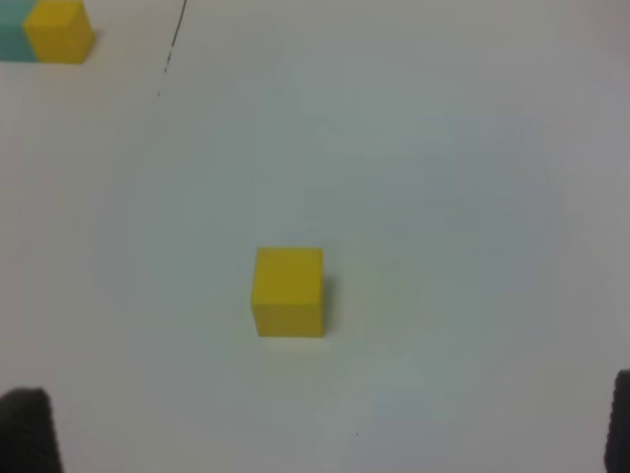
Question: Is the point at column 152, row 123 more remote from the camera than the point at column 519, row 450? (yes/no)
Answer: Yes

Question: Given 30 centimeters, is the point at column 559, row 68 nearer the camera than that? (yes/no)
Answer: No

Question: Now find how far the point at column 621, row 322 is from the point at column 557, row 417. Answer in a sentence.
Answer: distance from the point at column 557, row 417 to the point at column 621, row 322 is roughly 7.6 centimeters

